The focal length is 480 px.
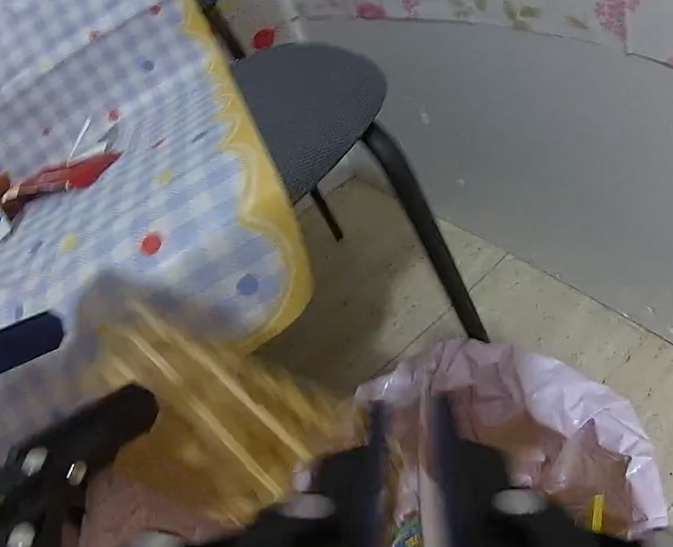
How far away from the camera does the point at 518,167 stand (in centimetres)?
62.0

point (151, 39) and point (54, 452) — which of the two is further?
point (151, 39)

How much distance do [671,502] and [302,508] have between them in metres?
0.58

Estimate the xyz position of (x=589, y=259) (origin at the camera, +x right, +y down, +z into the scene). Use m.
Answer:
(0.356, -0.024, 0.606)

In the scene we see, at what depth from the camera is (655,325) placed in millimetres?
562

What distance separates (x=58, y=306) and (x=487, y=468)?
0.29 meters

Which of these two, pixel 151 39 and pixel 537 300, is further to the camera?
pixel 537 300

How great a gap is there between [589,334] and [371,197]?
57.3 centimetres

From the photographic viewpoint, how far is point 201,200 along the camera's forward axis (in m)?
0.29

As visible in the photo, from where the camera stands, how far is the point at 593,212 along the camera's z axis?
54.5cm

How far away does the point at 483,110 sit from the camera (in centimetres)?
60.4

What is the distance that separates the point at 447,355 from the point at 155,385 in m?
0.24

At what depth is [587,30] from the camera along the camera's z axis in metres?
0.39

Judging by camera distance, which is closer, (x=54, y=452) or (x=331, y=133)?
(x=54, y=452)

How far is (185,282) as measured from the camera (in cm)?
28.3

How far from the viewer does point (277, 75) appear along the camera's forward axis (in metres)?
0.40

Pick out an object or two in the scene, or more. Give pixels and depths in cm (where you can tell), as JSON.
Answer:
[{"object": "net", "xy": [221, 419]}, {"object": "pink bag", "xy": [597, 419], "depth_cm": 28.1}]

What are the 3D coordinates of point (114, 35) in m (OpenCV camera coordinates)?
(-0.287, -0.297, 0.499)
